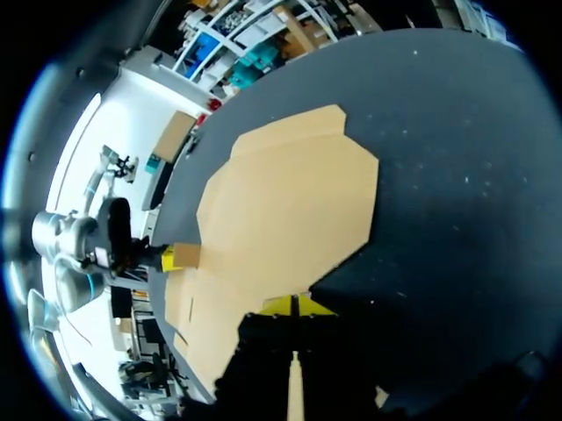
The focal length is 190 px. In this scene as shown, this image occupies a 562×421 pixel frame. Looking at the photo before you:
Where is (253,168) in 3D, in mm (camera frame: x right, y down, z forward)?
(-51, -70, 216)

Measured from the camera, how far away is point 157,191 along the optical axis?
3.204 feet

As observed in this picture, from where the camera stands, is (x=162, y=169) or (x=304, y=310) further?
(x=162, y=169)

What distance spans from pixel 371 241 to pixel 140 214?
10.749 ft

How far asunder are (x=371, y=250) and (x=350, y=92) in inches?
6.70

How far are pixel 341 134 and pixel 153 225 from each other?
9.126ft

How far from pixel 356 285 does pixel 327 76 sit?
26.0 centimetres

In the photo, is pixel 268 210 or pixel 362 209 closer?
pixel 362 209

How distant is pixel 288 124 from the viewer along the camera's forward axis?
20.1cm

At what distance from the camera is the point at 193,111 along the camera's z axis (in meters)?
2.566

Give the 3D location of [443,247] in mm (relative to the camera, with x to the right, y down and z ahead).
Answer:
(88, 13, 81)

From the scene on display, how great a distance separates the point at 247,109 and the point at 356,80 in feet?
0.788

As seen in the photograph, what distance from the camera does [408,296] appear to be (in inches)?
3.44

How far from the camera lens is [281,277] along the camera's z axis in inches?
5.75

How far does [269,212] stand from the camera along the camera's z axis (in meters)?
0.175

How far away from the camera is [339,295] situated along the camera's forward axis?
0.115 metres

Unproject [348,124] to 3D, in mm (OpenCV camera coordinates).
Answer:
(50, -94, 148)

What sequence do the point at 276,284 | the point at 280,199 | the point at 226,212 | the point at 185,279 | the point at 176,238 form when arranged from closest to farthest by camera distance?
the point at 276,284 < the point at 280,199 < the point at 226,212 < the point at 185,279 < the point at 176,238

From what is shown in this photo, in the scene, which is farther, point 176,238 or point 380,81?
point 176,238

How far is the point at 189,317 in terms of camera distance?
9.06 inches

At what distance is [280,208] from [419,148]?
0.422 feet

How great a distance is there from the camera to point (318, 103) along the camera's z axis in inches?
7.21

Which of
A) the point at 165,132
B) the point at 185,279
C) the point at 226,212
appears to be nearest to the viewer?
the point at 226,212
